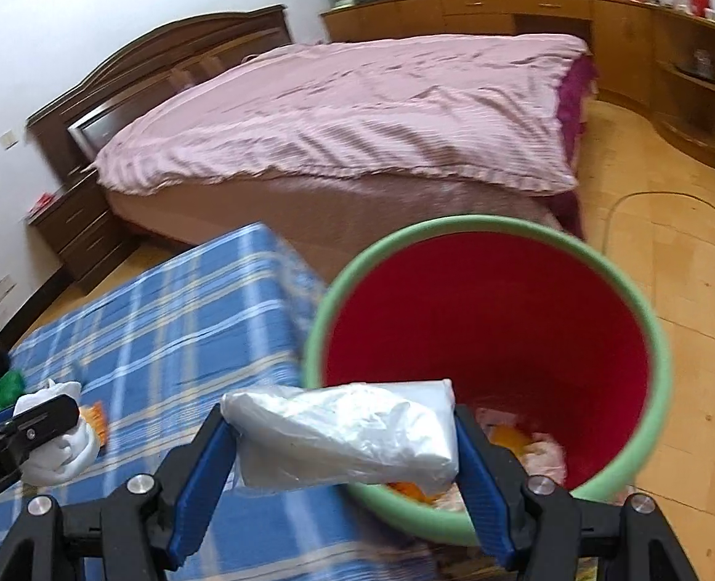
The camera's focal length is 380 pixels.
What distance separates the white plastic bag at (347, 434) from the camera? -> The white plastic bag at (347, 434) appears at a camera distance of 9.9 cm.
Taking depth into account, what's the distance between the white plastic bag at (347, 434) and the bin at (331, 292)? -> Measured point to point, the white plastic bag at (347, 434) and the bin at (331, 292) are 18.8 cm apart.
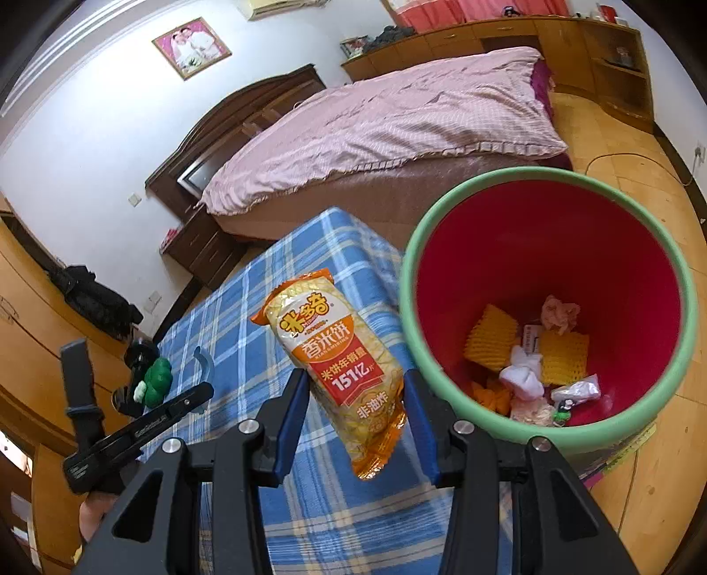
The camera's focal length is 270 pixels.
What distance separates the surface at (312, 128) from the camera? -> The surface at (312, 128) appears at a camera distance of 130.7 cm.
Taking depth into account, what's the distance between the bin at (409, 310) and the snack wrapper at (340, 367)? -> Measured point to point, the bin at (409, 310) and the snack wrapper at (340, 367) are 9.5 cm apart.
